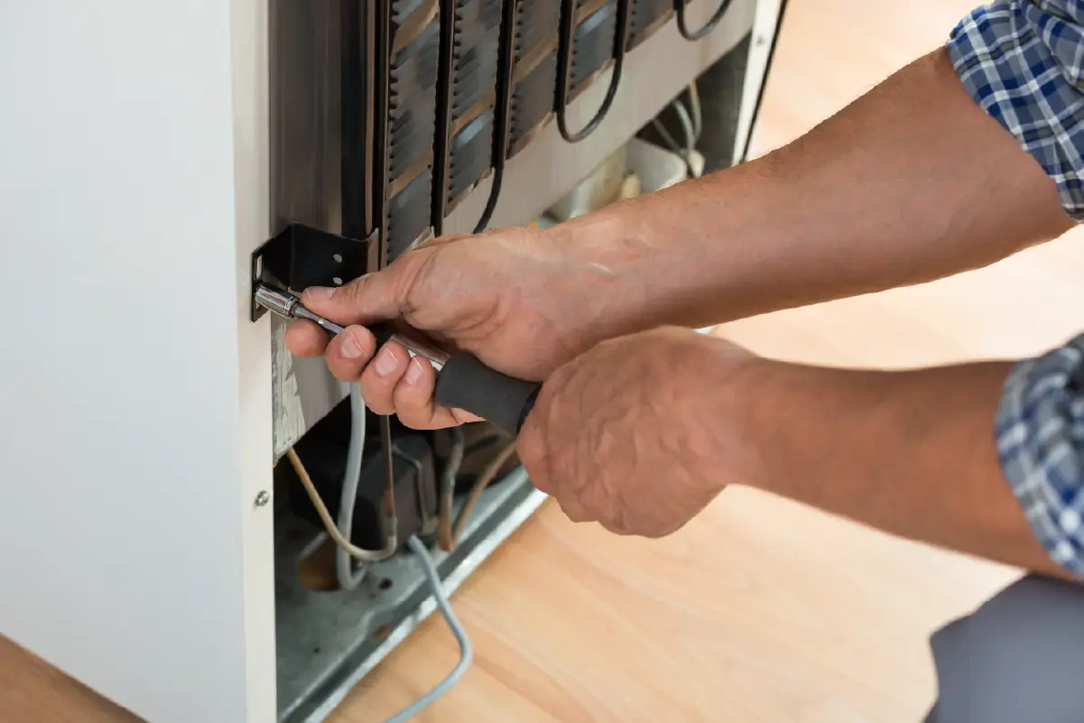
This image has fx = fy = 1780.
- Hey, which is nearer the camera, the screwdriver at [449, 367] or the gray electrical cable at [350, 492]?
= screwdriver
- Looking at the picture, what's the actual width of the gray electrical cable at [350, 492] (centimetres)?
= 0.8
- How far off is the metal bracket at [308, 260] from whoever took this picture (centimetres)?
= 81.5
